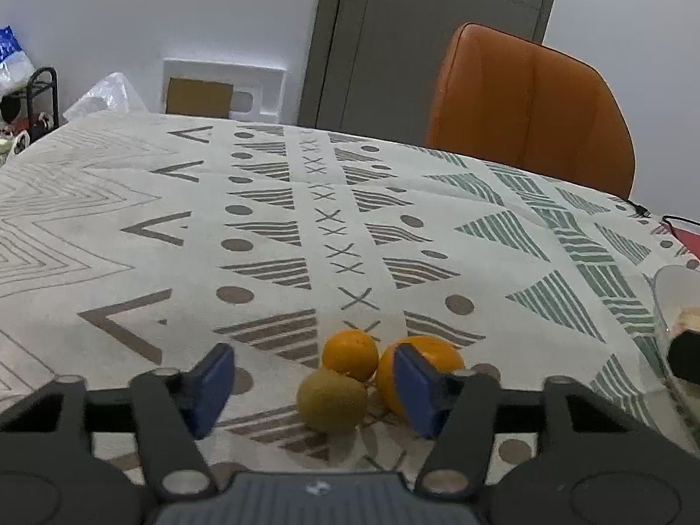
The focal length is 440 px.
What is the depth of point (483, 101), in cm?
64.5
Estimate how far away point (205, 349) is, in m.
0.19
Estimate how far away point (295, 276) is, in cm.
23.8
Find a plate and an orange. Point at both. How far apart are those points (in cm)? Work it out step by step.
Plate: pixel (676, 286), depth ≈ 26.1 cm
Orange: pixel (349, 353), depth ≈ 18.3 cm
Gap in the image plane ≈ 26.8 cm
Depth gap = 26.1 − 18.3 = 7.8 cm
Total distance = √(gap in the image plane² + depth gap²) = √(26.8² + 7.8²) = 27.9 cm
